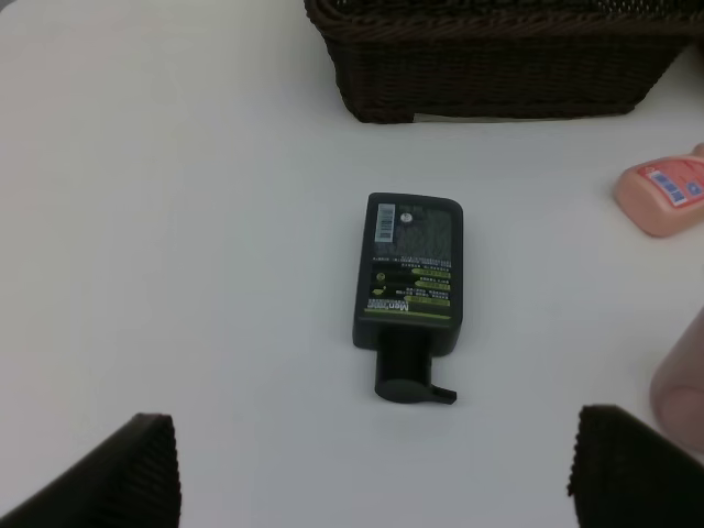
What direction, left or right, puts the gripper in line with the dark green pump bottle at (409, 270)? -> Right.
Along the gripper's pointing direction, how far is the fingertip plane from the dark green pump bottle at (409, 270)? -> 27.0 centimeters.
